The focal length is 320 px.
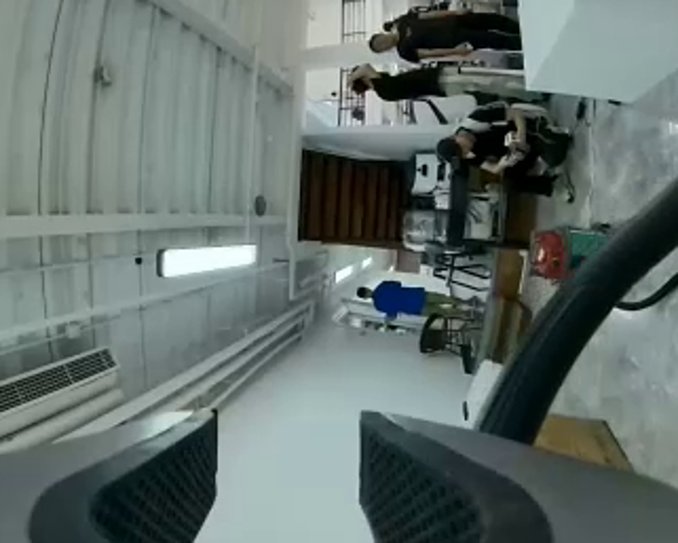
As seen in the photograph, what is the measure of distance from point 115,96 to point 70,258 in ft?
3.548

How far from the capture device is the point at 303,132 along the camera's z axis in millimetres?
3762

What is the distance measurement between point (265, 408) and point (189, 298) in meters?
1.210

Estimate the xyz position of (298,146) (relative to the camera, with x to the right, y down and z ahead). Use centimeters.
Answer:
(-46.3, -153.1, 372.8)

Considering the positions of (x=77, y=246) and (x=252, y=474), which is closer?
(x=77, y=246)

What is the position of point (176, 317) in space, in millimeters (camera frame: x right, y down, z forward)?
(-1334, 401, 2414)

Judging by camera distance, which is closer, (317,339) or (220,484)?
(220,484)

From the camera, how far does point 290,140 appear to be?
3.633 meters

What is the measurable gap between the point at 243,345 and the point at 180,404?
0.871 m

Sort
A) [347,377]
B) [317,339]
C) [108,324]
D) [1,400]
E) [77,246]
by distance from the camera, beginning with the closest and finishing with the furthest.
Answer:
1. [1,400]
2. [77,246]
3. [108,324]
4. [347,377]
5. [317,339]

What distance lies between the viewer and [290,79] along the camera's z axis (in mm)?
3532

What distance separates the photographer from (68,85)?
1.229 meters

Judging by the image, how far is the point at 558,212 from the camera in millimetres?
2332

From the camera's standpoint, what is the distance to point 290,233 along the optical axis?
383.4 cm

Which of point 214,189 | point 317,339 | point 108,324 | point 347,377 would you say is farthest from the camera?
point 317,339

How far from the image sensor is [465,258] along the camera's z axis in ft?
14.386

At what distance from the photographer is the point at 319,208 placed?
448.0 cm

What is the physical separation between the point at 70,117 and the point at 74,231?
683 mm

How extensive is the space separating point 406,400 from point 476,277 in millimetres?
1898

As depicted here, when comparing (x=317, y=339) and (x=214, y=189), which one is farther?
(x=317, y=339)

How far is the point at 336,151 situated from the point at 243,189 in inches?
75.49

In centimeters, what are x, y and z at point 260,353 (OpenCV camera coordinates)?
(-83.0, 90.5, 334.7)

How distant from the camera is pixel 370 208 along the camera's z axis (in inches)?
199.21
